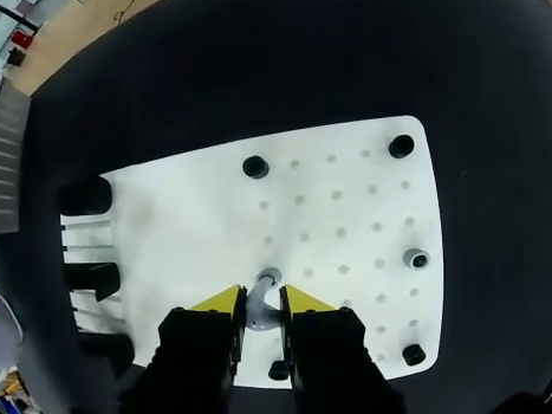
Input: the depth at the earbud located at 260,314, in inches? Return JSON.
Output: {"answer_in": 4.2}
Input: I need the depth offset of pixel 125,92 relative to pixel 377,94, please. Measure in inches. Return JSON.
Output: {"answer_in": 1.5}
Input: how about pixel 228,65, is it farther than 8.8 in from the camera
Return JSON.
Output: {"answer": false}
